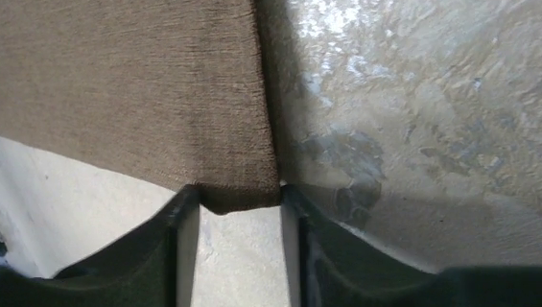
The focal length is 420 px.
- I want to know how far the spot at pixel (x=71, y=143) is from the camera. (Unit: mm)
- The depth is 264 millimetres.
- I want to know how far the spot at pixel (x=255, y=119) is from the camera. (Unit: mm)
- The depth is 140 millimetres.
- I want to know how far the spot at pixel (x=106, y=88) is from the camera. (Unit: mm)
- The depth is 200 millimetres.
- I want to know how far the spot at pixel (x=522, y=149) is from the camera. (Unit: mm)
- The depth is 98 millimetres.
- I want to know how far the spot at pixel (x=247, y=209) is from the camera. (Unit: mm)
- The depth is 163 millimetres.
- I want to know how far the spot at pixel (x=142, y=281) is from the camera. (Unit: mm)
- The depth is 69 millimetres.
